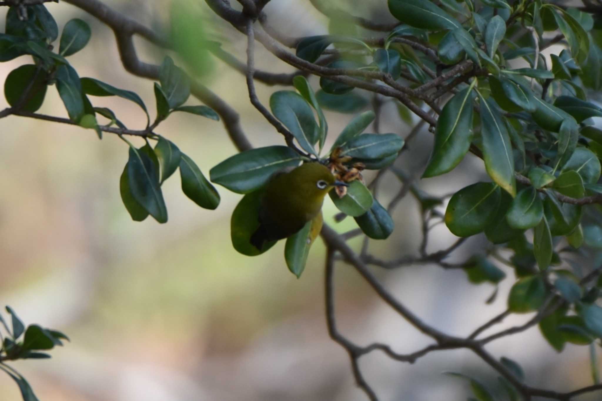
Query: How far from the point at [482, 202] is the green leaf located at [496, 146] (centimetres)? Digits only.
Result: 9.0
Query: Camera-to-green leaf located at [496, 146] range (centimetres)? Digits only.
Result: 65.5
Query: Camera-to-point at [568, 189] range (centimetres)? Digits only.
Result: 69.6
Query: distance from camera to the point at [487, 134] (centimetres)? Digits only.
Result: 66.3
